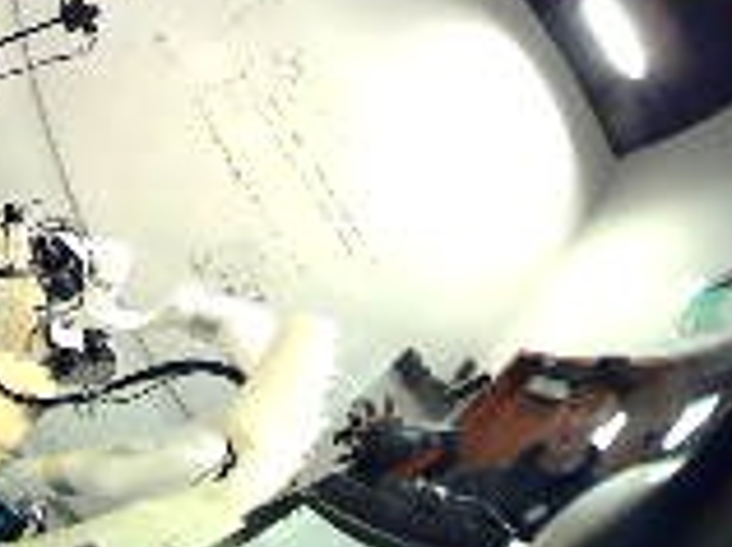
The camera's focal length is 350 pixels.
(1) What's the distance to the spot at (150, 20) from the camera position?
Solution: around 97.4 centimeters
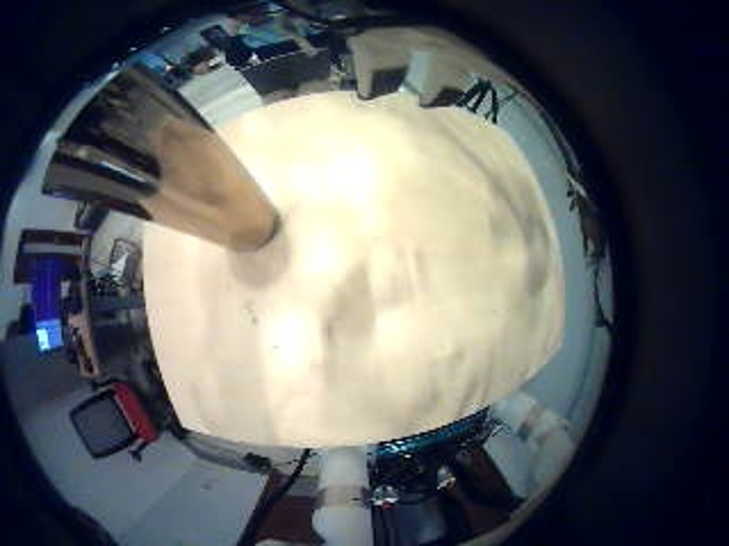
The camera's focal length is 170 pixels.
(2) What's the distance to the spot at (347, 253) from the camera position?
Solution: around 23.8 centimeters
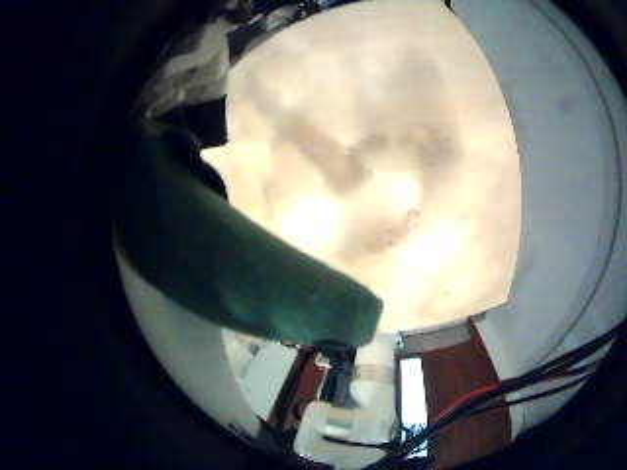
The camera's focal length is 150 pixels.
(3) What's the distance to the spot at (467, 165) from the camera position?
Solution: around 19.7 centimeters
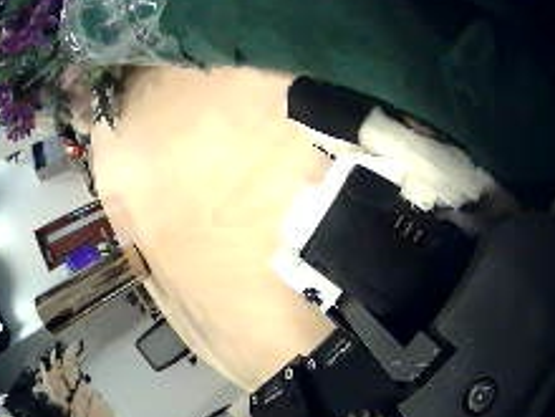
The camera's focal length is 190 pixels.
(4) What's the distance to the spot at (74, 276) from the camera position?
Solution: around 24.0 centimeters
